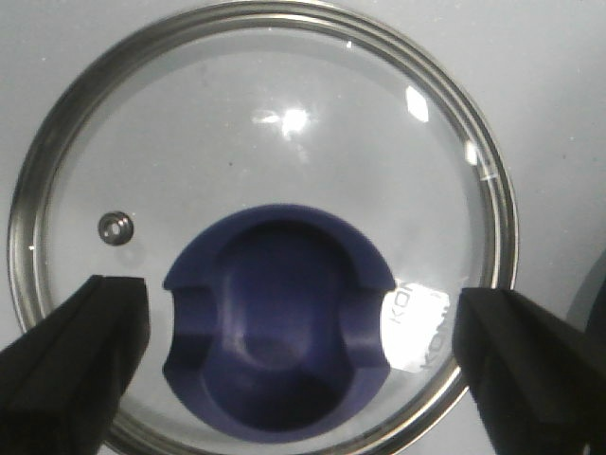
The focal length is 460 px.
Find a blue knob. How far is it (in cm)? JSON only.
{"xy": [279, 321], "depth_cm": 12.5}
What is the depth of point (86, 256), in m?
0.166
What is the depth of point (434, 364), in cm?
18.7
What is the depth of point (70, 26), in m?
0.152
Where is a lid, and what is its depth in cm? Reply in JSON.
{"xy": [285, 142], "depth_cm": 16.6}
